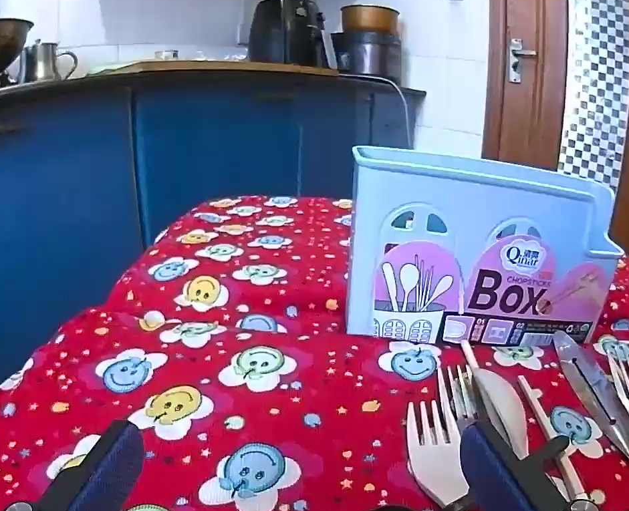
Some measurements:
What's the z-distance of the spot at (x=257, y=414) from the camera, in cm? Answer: 18.2
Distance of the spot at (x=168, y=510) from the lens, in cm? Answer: 12.8
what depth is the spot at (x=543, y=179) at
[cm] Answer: 26.3
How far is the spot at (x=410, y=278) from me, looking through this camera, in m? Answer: 0.231
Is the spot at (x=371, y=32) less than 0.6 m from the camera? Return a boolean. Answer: false
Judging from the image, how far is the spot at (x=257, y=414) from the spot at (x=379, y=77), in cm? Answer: 136.3
